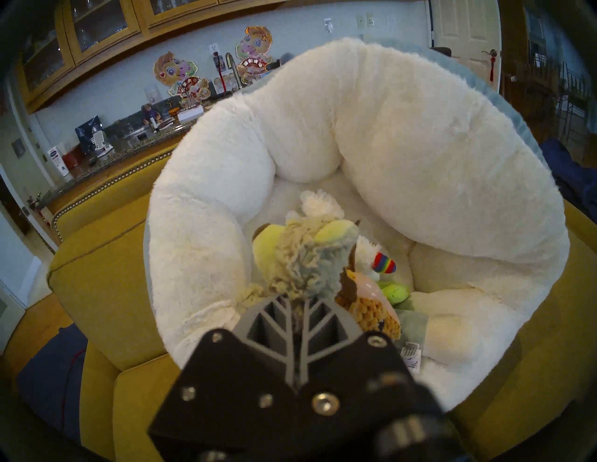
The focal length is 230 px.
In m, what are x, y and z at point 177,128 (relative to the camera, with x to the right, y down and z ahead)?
(-0.592, -0.513, 1.041)

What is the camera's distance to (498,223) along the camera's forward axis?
0.706 ft

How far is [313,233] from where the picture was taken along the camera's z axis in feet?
0.331

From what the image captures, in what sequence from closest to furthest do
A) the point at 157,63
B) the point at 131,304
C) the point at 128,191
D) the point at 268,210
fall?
the point at 268,210
the point at 131,304
the point at 128,191
the point at 157,63

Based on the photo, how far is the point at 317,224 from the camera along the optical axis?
0.105 meters

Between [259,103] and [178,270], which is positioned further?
[259,103]

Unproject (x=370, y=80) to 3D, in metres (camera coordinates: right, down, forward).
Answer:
(0.069, -0.145, 0.199)

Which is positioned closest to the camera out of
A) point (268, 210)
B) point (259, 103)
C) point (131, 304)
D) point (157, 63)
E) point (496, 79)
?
point (259, 103)

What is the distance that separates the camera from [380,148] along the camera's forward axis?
0.228 metres

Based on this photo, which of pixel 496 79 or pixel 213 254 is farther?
pixel 496 79

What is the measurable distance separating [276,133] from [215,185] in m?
0.100

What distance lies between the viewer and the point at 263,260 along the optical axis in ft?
0.390

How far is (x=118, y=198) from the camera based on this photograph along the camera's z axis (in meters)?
0.514

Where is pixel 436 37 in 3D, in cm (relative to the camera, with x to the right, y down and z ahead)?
(135.8, -191.4, 177.1)

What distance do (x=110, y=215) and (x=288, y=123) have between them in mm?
474

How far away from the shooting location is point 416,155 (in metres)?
0.213

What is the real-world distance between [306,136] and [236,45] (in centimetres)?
165.8

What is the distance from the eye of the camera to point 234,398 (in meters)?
0.055

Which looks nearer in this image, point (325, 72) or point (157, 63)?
point (325, 72)

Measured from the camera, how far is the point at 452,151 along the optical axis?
19.7cm

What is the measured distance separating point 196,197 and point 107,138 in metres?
1.656

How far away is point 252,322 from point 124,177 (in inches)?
25.49

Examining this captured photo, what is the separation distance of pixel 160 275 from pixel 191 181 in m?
0.101
